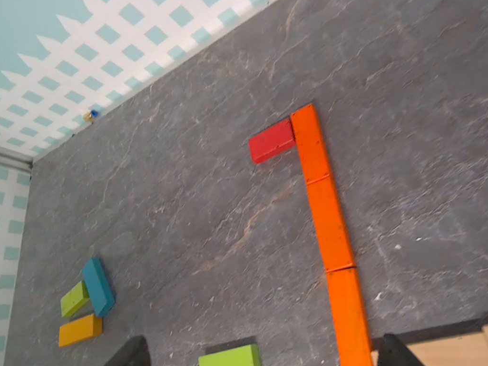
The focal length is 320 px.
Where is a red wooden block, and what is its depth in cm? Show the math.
Position in the image: (274, 141)
Opposite edges: (250, 152), (292, 131)
Size in the image = √((292 - 250)² + (152 - 131)²) = 47 px
Real size ≈ 6.1 cm
Depth = focal length · real size / size in the image = 320 · 6.1 / 47 = 41.5 cm
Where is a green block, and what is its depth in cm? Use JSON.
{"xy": [239, 361], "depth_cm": 34.8}
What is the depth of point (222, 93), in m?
0.49
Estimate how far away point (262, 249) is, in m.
0.39
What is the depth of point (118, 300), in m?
0.50
